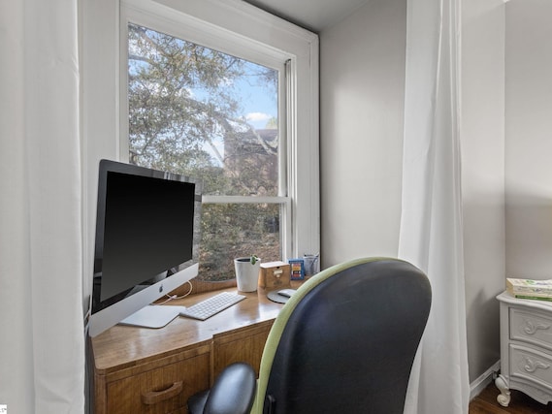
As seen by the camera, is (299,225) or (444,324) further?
(299,225)

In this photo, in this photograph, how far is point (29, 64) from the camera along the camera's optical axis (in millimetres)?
551

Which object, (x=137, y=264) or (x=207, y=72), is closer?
(x=137, y=264)

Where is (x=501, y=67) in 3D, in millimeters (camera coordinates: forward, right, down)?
(2000, 1602, -994)

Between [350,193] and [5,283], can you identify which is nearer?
[5,283]

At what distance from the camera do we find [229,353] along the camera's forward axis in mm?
1143

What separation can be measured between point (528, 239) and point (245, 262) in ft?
6.39

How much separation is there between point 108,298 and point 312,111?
1.75 meters

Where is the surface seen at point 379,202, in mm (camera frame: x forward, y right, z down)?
(1813, 658, -31)

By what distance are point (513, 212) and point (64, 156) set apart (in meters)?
2.55

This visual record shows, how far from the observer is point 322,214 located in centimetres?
219

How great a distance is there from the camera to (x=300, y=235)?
2078 mm

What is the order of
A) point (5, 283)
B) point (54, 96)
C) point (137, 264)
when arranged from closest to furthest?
point (5, 283) < point (54, 96) < point (137, 264)

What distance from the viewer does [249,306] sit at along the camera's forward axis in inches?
56.2

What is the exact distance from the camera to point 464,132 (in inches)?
64.9

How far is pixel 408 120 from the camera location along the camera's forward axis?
4.63 ft

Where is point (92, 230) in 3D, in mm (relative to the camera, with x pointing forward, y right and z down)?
(1279, -779, 99)

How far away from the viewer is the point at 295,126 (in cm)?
208

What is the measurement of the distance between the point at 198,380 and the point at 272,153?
1.46 meters

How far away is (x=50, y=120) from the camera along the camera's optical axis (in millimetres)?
562

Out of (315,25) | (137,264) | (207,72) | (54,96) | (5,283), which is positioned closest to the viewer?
(5,283)

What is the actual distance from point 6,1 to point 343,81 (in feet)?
6.11

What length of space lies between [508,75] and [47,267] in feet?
9.06
